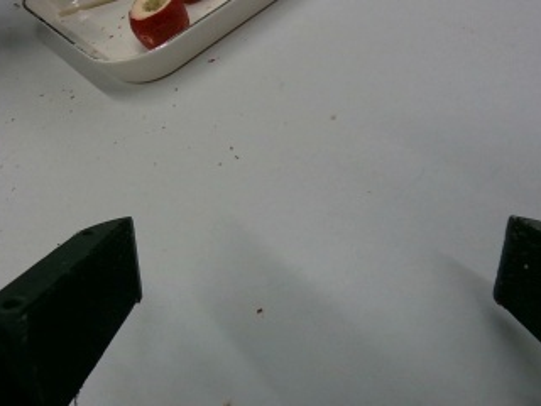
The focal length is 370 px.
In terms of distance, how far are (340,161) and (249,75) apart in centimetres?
7.3

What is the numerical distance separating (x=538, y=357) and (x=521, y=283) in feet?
0.097

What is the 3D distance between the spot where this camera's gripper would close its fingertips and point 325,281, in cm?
1.9

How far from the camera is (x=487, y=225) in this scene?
113 mm

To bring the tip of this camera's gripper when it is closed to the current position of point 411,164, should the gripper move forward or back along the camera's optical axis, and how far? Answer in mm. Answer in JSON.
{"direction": "forward", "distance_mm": 20}

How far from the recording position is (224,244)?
0.424 ft

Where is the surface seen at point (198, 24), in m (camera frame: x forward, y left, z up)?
(0.180, 0.035, 0.087)

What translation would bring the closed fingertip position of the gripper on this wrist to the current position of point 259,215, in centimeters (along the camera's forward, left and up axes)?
(2.1, 1.6, 0.2)

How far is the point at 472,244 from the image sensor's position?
0.365 ft

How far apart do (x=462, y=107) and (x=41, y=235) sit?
17.5 centimetres

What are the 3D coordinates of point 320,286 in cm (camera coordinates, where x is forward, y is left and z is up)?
(11.4, -1.6, -2.6)

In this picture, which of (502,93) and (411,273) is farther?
(502,93)

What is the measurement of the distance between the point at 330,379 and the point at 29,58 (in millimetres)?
257

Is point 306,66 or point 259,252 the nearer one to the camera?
point 259,252

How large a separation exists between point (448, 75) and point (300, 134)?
0.069m

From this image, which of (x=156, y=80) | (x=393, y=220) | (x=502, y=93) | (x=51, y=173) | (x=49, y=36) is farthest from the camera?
(x=49, y=36)

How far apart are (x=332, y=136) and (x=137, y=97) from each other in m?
0.104

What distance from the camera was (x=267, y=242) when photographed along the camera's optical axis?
0.126 metres

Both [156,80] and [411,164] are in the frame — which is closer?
[411,164]

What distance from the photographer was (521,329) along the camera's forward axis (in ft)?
0.314

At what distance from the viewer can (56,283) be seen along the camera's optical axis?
6.3 cm

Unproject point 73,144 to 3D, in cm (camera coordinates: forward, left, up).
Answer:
(17.7, 9.4, 2.8)

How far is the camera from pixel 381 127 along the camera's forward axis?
145 millimetres

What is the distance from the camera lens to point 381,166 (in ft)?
0.440

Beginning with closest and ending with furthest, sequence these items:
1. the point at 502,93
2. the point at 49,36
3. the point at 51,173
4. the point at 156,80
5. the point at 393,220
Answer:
the point at 393,220 < the point at 502,93 < the point at 51,173 < the point at 156,80 < the point at 49,36

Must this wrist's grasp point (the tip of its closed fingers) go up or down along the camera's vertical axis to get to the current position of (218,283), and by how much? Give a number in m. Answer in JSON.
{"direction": "down", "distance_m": 0.020}

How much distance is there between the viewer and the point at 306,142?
0.148 metres
